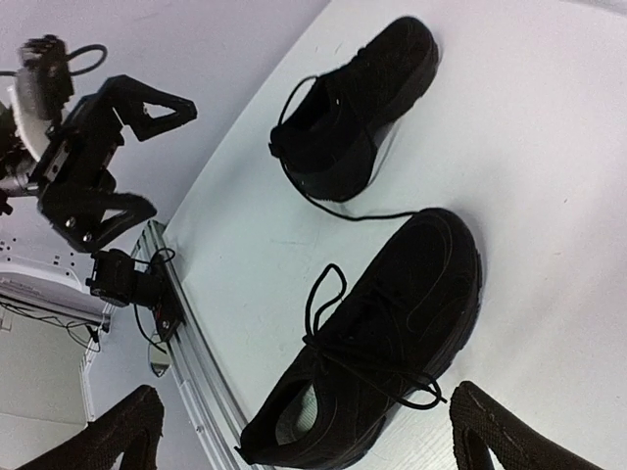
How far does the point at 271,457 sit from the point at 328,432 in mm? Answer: ~53 mm
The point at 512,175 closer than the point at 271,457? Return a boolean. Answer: False
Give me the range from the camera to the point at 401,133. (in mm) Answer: ~392 mm
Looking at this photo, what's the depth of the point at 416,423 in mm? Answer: ~267 mm
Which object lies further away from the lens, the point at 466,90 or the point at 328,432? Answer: The point at 466,90
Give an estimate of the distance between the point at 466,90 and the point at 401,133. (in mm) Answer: ~100 mm
